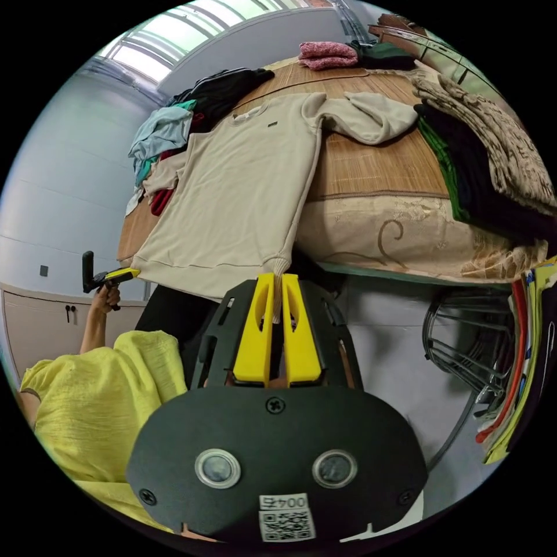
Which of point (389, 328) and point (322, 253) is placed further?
point (389, 328)

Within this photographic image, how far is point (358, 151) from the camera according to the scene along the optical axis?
0.316m

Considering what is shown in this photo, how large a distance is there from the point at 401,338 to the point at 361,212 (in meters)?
0.826

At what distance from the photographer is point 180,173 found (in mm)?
633

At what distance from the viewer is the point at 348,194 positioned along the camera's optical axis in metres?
0.316

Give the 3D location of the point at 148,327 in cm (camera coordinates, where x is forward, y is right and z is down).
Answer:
(43.9, -44.2, 15.4)

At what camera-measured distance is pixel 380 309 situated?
2.678 feet

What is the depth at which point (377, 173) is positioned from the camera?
0.951 feet

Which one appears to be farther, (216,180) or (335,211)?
(216,180)

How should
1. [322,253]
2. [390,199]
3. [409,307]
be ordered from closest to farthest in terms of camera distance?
[390,199] → [322,253] → [409,307]

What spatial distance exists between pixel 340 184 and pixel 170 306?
0.620 meters

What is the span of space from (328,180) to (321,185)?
2.3 cm

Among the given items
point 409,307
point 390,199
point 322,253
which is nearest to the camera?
point 390,199

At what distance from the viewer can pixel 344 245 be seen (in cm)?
36.5

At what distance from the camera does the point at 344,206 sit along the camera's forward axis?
31.9 centimetres

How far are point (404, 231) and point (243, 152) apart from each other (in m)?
0.577

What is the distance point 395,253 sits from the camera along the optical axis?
327 millimetres

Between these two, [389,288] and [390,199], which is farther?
[389,288]

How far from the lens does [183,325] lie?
46.6 cm

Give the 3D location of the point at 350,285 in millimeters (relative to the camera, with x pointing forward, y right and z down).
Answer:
(914, 442, 19)

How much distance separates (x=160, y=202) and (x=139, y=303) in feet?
6.517

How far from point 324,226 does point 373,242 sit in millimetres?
122

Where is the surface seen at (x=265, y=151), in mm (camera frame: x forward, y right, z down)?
(422, -38, -424)
